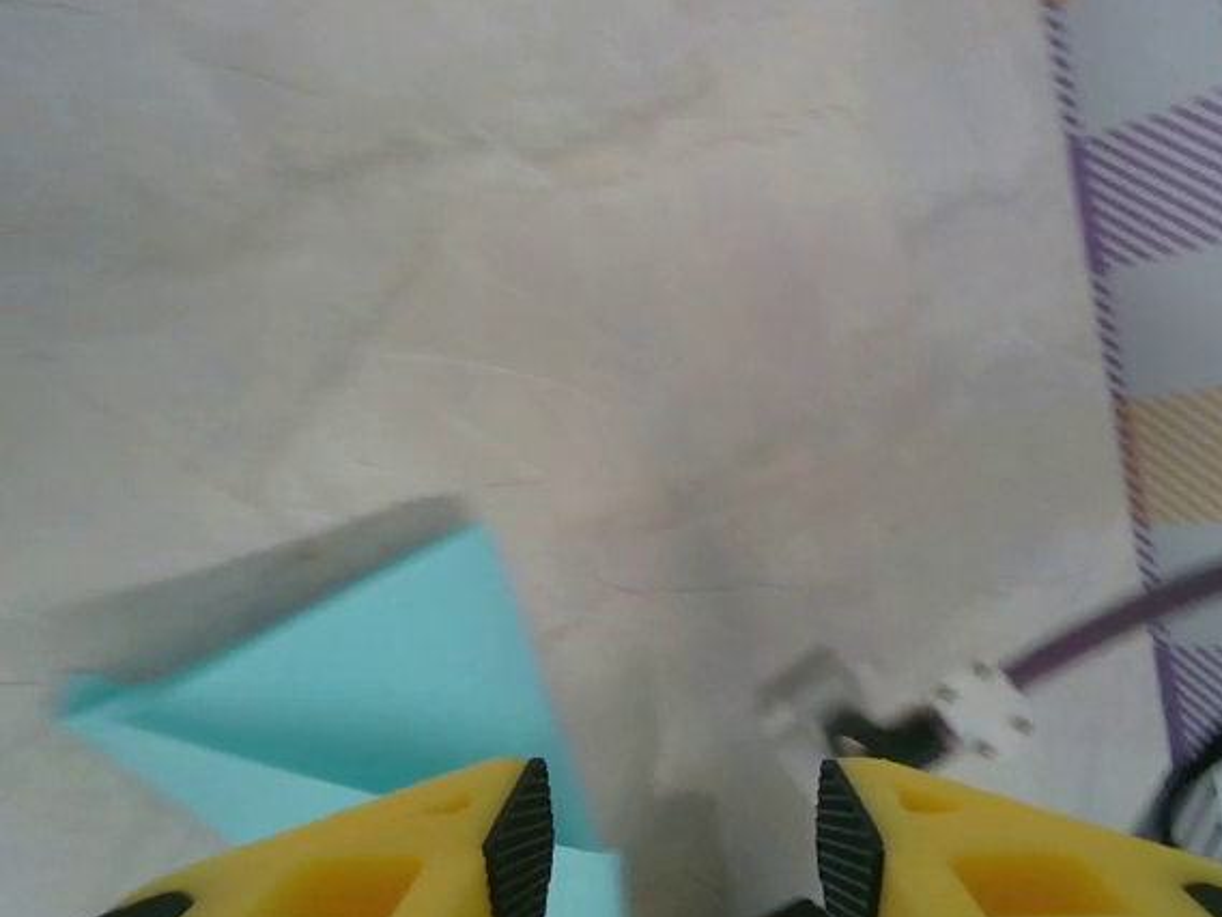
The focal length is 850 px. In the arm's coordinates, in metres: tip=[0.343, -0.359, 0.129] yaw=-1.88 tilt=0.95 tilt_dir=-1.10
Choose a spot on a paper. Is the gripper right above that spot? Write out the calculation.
Paper: pixel (403, 681)
Where the gripper would land: (295, 716)
Error right in the image ≈ 0.023 m
Error up in the image ≈ 0.006 m
Image right, in the arm's axes = (cos(yaw), sin(yaw)) = (cos(-1.88), sin(-1.88)) = (-0.304, -0.953)
Image up, in the arm's axes = (-sin(yaw), cos(yaw)) = (0.953, -0.304)
Move = error right · image right + error up · image up = 0.023 · (-0.304, -0.953) + 0.006 · (0.953, -0.304) = (-0.001, -0.024) m
Goal = tip + move = (0.343, -0.359) + (-0.001, -0.024) = (0.342, -0.383) m
Distance to move = √((-0.001)² + (-0.024)²) = 0.024 m
Lined up (within 0.02 m)? 0.024 ≥ 0.02, so no
